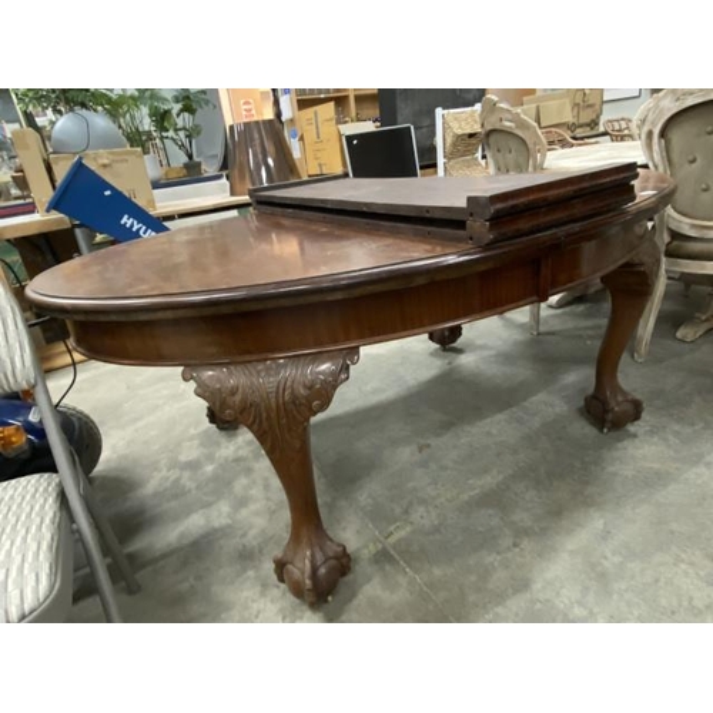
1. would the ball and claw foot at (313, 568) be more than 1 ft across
Nope
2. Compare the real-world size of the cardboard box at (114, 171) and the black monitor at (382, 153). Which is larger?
Going with the cardboard box.
